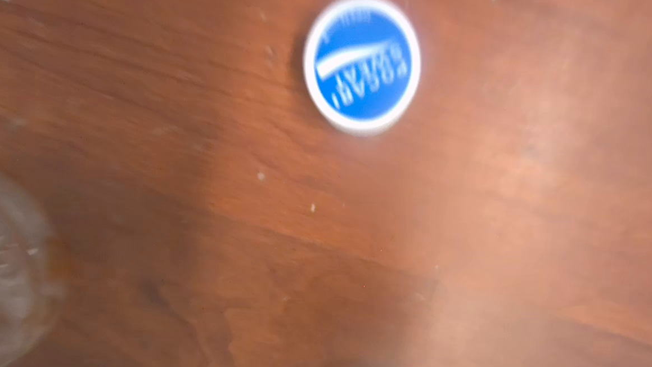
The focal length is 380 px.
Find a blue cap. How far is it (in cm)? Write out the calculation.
Position in the image: (360, 56)
Edge pixels: (303, 64), (420, 64)
Size in the image = 420 - 303 = 117 px
True size ~ 3.2 cm
Distance = focal length * true size / size in the image = 380 * 3.2 / 117 = 10.4 cm
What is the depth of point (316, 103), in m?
0.114
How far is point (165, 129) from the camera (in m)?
0.118
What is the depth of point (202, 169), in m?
0.120
